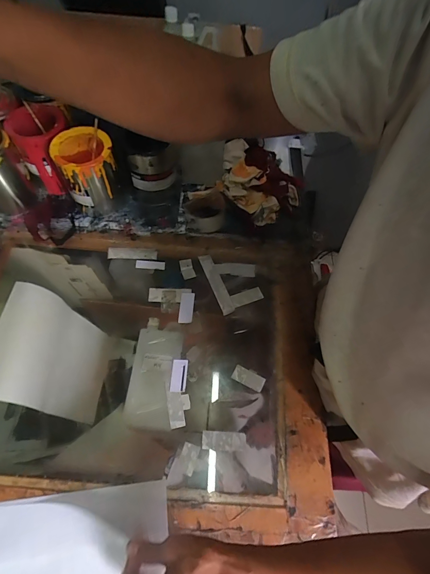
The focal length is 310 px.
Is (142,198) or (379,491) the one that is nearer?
(379,491)

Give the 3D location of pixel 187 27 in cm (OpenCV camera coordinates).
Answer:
(-5.8, -54.6, 65.0)

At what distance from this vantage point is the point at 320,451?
1.613 feet

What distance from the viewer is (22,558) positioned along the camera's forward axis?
414mm

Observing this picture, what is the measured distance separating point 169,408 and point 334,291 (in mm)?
327

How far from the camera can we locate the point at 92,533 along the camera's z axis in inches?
16.82

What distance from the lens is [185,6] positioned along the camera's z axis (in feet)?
2.130

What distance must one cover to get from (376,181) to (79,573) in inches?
23.42

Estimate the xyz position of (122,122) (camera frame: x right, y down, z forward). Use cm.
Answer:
(-8.4, -15.0, 28.2)

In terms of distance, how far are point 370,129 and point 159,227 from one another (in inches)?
18.29

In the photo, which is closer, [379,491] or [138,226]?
[379,491]

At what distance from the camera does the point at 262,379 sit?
542 millimetres

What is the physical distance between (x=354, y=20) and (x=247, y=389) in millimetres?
490

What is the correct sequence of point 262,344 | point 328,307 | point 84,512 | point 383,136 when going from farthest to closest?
point 262,344 > point 84,512 > point 328,307 > point 383,136

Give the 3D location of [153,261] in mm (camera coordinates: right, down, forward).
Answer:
(-127, -53, 637)

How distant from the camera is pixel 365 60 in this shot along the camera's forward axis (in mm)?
251

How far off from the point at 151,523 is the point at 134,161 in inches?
23.46

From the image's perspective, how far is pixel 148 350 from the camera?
25.05 inches

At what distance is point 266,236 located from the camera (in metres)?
0.672

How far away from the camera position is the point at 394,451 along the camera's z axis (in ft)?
1.022

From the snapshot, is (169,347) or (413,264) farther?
(169,347)

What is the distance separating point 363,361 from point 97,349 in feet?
1.972

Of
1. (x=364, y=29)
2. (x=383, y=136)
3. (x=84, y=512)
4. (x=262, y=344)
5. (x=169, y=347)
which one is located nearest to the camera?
(x=364, y=29)
